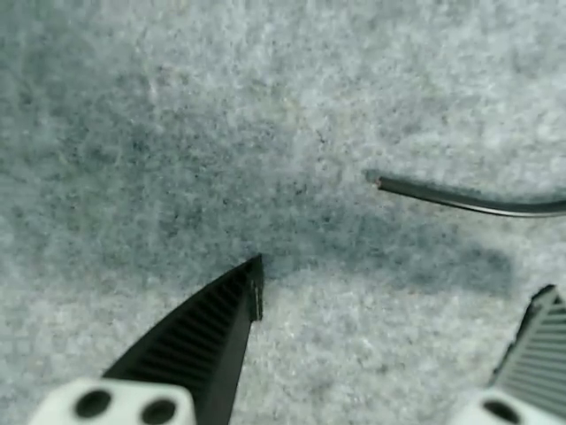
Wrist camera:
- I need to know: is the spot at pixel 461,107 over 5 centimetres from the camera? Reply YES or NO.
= YES.
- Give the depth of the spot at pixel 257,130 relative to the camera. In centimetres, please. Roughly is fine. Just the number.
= 11
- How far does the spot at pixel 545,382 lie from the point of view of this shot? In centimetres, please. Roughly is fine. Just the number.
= 8
